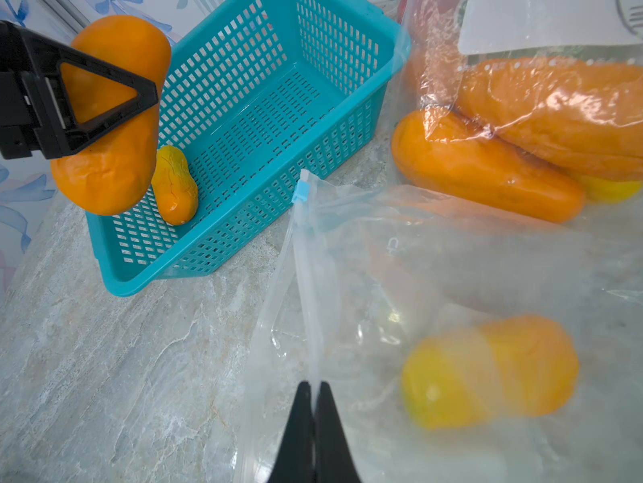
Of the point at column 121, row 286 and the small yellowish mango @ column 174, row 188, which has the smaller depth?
The point at column 121, row 286

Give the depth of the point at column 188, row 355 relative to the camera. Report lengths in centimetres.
32.1 centimetres

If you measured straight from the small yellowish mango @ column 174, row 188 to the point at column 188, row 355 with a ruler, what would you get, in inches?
7.8 inches

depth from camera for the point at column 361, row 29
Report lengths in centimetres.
27.8 centimetres

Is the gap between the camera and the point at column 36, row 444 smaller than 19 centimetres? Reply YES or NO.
NO

